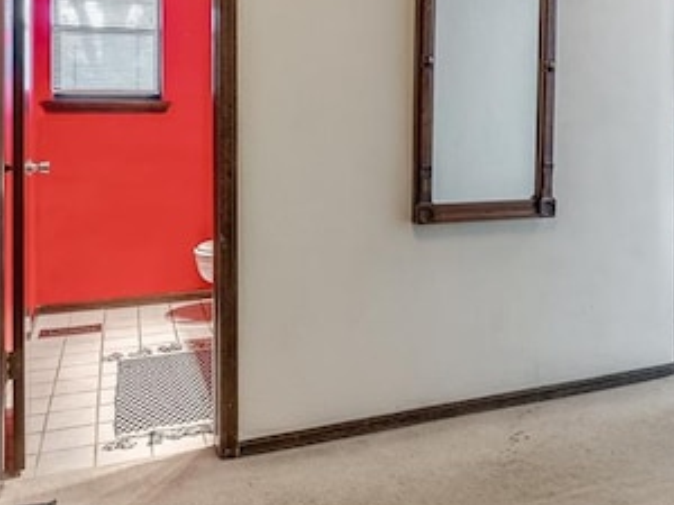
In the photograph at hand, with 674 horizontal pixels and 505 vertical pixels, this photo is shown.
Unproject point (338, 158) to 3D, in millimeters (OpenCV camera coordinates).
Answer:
(9, -336, 2639)

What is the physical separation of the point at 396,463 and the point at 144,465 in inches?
32.1

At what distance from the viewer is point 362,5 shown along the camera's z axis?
8.42ft

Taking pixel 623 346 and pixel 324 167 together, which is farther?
pixel 623 346

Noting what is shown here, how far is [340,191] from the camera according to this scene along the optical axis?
2.66 meters

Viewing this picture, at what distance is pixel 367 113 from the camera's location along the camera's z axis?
2644mm

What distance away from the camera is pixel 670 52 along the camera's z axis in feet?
9.92

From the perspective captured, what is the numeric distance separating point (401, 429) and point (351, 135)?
3.53 feet

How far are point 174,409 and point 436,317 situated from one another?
1085 millimetres

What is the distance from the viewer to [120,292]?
4.58 m

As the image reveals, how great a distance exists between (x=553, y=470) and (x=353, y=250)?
0.97m

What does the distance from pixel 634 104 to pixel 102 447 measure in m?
2.41

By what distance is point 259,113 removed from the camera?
2.52 meters

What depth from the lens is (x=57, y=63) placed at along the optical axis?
433 centimetres

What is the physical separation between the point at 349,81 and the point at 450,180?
536 millimetres

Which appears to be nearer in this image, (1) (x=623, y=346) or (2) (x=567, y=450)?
(2) (x=567, y=450)

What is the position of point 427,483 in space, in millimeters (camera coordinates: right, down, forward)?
(291, 699, 2433)

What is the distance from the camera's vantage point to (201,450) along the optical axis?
2.74 meters

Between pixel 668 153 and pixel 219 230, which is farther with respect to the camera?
pixel 668 153

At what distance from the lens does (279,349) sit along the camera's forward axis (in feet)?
8.77

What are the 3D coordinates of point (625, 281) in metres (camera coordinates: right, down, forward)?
(1.22, 0.12, 3.12)
